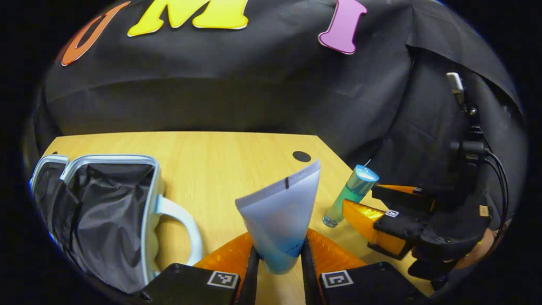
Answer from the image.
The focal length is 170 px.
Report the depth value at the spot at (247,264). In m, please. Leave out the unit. 0.08
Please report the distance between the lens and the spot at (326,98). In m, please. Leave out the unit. 0.53
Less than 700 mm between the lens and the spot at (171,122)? Yes.
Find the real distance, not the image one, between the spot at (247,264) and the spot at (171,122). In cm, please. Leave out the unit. 48
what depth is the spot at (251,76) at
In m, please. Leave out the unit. 0.42
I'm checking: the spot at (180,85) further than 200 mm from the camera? Yes.
